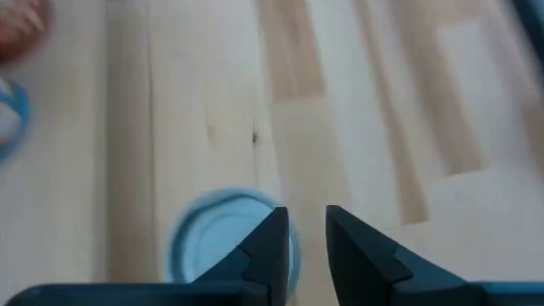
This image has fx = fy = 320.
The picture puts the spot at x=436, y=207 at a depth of 19.5 centimeters.
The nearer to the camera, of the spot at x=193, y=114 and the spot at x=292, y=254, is the spot at x=292, y=254.
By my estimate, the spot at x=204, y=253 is 19.9 centimeters from the camera.
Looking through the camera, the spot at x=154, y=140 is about 23.6 centimeters away.
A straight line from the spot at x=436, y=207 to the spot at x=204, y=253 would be 14.9 centimeters long.
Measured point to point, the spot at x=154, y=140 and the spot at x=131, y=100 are 4.1 centimeters apart.
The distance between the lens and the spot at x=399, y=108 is 22.0 centimeters.
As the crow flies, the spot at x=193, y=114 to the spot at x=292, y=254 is 12.4 centimeters.
